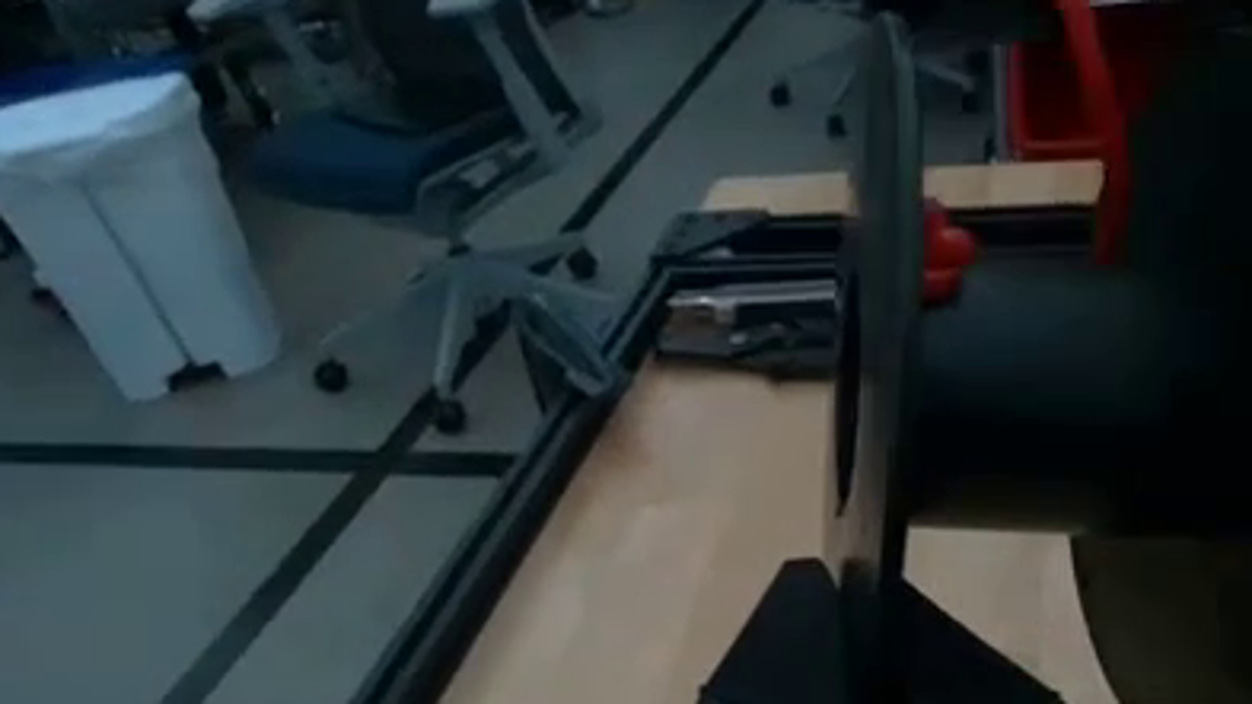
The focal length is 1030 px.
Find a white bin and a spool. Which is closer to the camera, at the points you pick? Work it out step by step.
White bin: at (90, 160), depth ~ 193.8 cm
Spool: at (1135, 409), depth ~ 10.3 cm
Compare the depths: 10.3 < 193.8
Answer: spool
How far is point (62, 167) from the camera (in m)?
1.92
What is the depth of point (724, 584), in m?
0.41
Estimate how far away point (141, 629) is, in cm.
163.2
